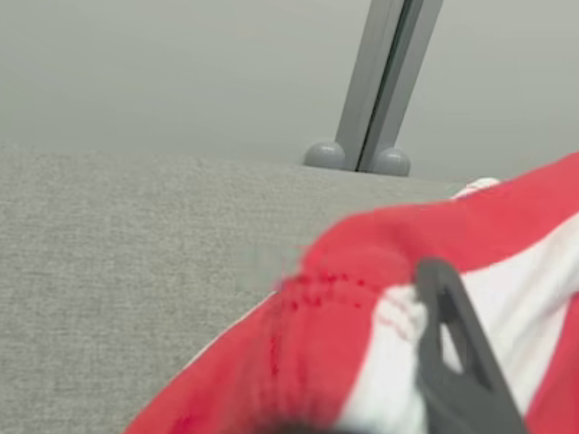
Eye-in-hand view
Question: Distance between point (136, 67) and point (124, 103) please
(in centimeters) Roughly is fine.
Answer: Close to 3 cm.

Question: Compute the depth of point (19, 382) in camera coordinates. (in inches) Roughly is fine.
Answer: The camera is 9 in from point (19, 382).

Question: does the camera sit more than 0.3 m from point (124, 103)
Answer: Yes.

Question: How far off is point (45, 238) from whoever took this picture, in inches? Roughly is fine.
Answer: It's about 11 in away.

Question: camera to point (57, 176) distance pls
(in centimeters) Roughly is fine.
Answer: I'd estimate 33 cm.

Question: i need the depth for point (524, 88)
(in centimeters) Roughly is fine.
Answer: 68 cm from the camera.

